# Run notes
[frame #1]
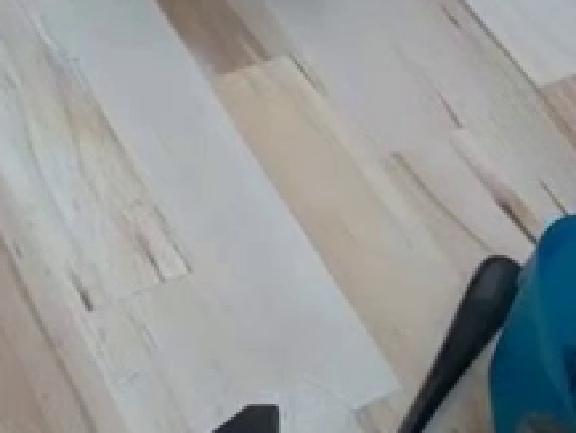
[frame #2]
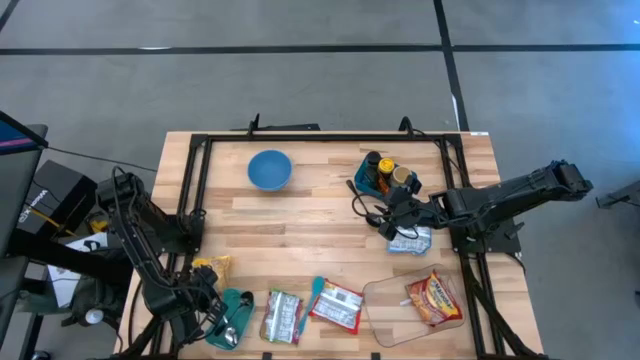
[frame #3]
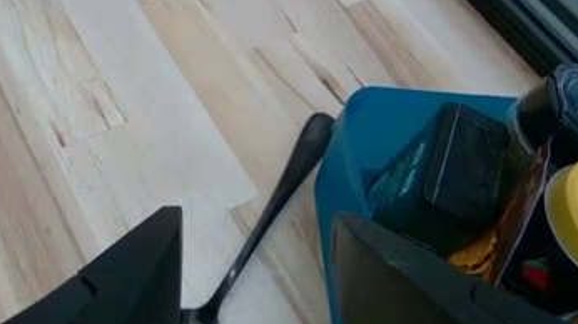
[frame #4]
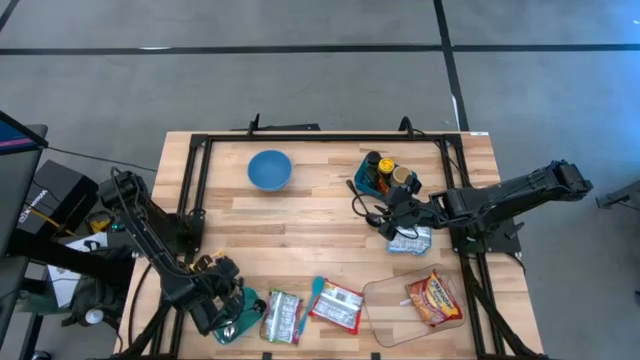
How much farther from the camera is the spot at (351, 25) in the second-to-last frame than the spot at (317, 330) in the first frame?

7.8 cm.

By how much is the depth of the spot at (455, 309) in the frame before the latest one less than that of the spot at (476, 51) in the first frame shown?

31.8 cm.

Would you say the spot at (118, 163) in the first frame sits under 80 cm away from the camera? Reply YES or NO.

YES.

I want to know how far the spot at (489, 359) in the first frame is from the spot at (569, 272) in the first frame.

5.0 cm.

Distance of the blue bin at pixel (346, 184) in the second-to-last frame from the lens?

24.8 cm.

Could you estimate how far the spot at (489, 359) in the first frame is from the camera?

29.8 cm.

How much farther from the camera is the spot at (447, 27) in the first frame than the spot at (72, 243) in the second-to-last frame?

13.9 cm.

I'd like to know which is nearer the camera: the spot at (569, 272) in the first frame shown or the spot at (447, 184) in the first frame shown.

The spot at (569, 272) in the first frame shown.

